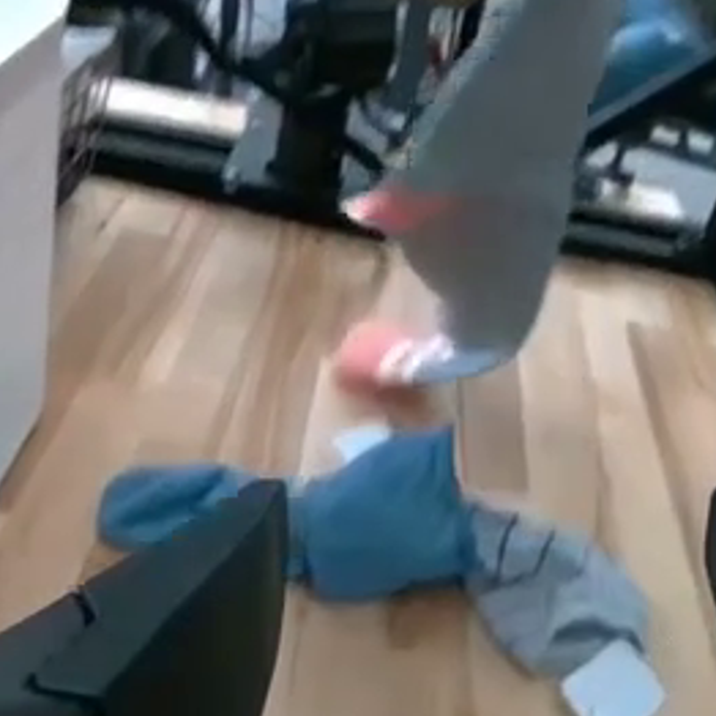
The breadth of the grey cloth seen at (561,605) is about three inches.
The segment joining the grey cloth seen at (561,605) and the blue cloth seen at (378,515) has a length of four inches.
The camera's distance to the grey cloth seen at (561,605) comes out to seventeen inches.
